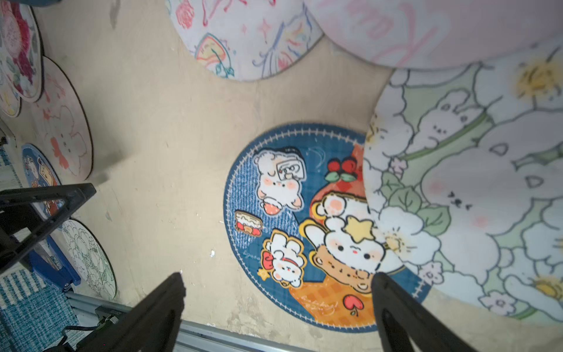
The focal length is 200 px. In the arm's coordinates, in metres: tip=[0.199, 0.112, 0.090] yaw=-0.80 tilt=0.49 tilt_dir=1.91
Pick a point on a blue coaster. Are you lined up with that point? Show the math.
Blue coaster: pixel (308, 251)
Where the gripper would land: (320, 216)
Offset right in the image ≈ -0.009 m
Offset up in the image ≈ -0.034 m
Image right, in the arm's axes = (cos(yaw), sin(yaw)) = (cos(-0.80), sin(-0.80)) = (0.697, -0.717)
Image up, in the arm's axes = (-sin(yaw), cos(yaw)) = (0.717, 0.697)
Move = offset right × image right + offset up × image up = -0.009 × (0.697, -0.717) + (-0.034) × (0.717, 0.697) = (-0.031, -0.017) m
Goal = tip + move = (0.199, 0.112) + (-0.031, -0.017) = (0.168, 0.095) m
Distance to move = √((-0.031)² + (-0.017)²) = 0.035 m
Lined up (within 0.02 m)? 0.035 ≥ 0.02, so no
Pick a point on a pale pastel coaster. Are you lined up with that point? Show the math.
Pale pastel coaster: pixel (57, 111)
Where the gripper would land: (320, 216)
Offset right in the image ≈ -0.422 m
Offset up in the image ≈ 0.079 m
Image right, in the arm's axes = (cos(yaw), sin(yaw)) = (cos(-0.80), sin(-0.80)) = (0.697, -0.717)
Image up, in the arm's axes = (-sin(yaw), cos(yaw)) = (0.717, 0.697)
Move = offset right × image right + offset up × image up = -0.422 × (0.697, -0.717) + 0.079 × (0.717, 0.697) = (-0.237, 0.358) m
Goal = tip + move = (0.199, 0.112) + (-0.237, 0.358) = (-0.038, 0.470) m
Distance to move = √((-0.237)² + 0.358²) = 0.429 m
Lined up (within 0.02 m)? 0.429 ≥ 0.02, so no
